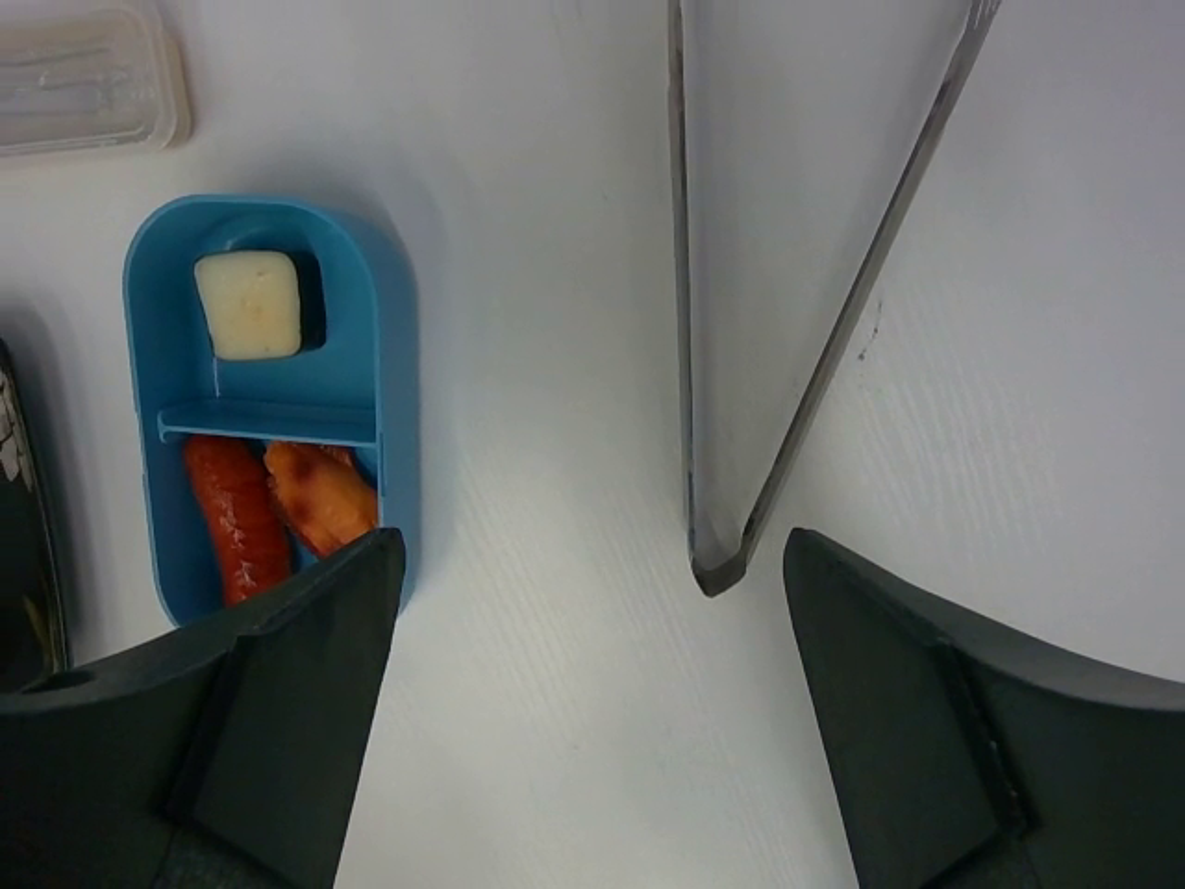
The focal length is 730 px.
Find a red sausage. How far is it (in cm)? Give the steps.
Pixel: (226, 515)
Edges: (207, 522), (274, 502)
Size in the image = sqrt((274 - 207)**2 + (522 - 502)**2) = 70 px
True size ~ 2.7 cm
Depth = focal length * true size / size in the image = 730 * 2.7 / 70 = 28.2 cm
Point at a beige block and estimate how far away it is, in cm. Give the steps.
Pixel: (247, 302)
Edges: (242, 250), (258, 360)
Size in the image = sqrt((258 - 242)**2 + (360 - 250)**2) = 111 px
True size ~ 4.2 cm
Depth = focal length * true size / size in the image = 730 * 4.2 / 111 = 27.6 cm
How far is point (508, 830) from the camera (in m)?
0.352
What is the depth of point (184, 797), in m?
0.073
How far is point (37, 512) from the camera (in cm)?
32.4
